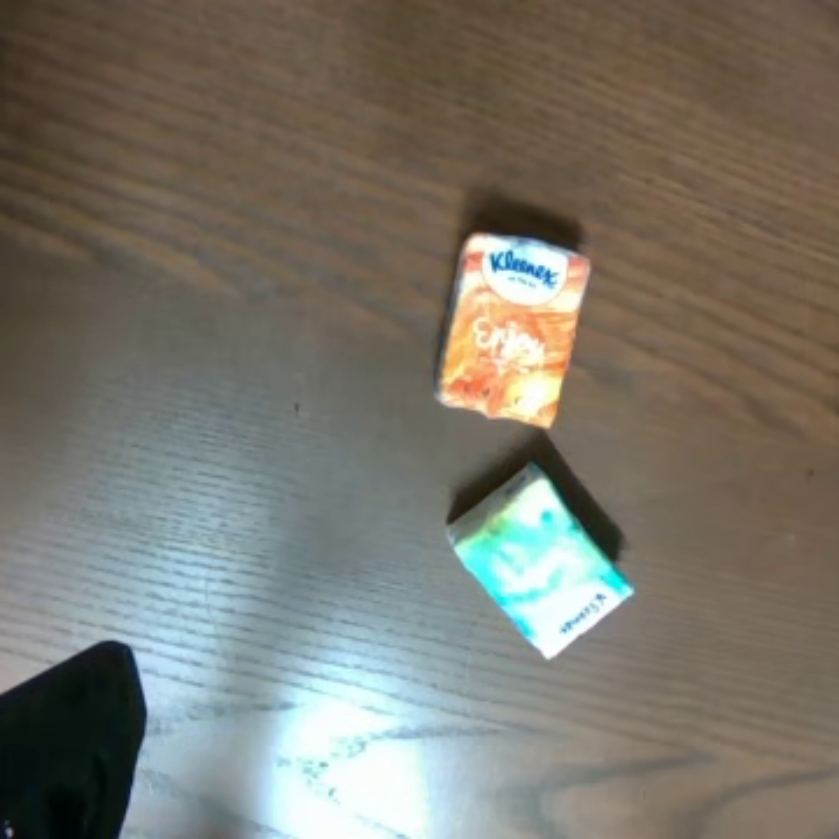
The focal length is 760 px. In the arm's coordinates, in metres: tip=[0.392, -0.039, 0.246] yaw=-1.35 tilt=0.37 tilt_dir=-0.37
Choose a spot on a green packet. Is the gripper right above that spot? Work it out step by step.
Green packet: pixel (534, 560)
Going straight down, the gripper lands at: (381, 410)
Gap right in the image ≈ 0.064 m
Gap up in the image ≈ -0.063 m
Image right, in the arm's axes = (cos(yaw), sin(yaw)) = (cos(-1.35), sin(-1.35)) = (0.219, -0.976)
Image up, in the arm's axes = (-sin(yaw), cos(yaw)) = (0.976, 0.219)
Move = gap right · image right + gap up · image up = 0.064 · (0.219, -0.976) + (-0.063) · (0.976, 0.219) = (-0.047, -0.076) m
Goal = tip + move = (0.392, -0.039) + (-0.047, -0.076) = (0.345, -0.115) m
Distance to move = √((-0.047)² + (-0.076)²) = 0.089 m
Lined up (within 0.02 m)? 0.089 ≥ 0.02, so no
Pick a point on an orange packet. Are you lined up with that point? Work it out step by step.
Orange packet: pixel (520, 278)
Going straight down, the gripper lands at: (381, 410)
Gap right in the image ≈ 0.054 m
Gap up in the image ≈ 0.059 m
Image right, in the arm's axes = (cos(yaw), sin(yaw)) = (cos(-1.35), sin(-1.35)) = (0.219, -0.976)
Image up, in the arm's axes = (-sin(yaw), cos(yaw)) = (0.976, 0.219)
Move = gap right · image right + gap up · image up = 0.054 · (0.219, -0.976) + 0.059 · (0.976, 0.219) = (0.069, -0.040) m
Goal = tip + move = (0.392, -0.039) + (0.069, -0.040) = (0.461, -0.079) m
Distance to move = √(0.069² + (-0.040)²) = 0.080 m
Lined up (within 0.02 m)? 0.080 ≥ 0.02, so no
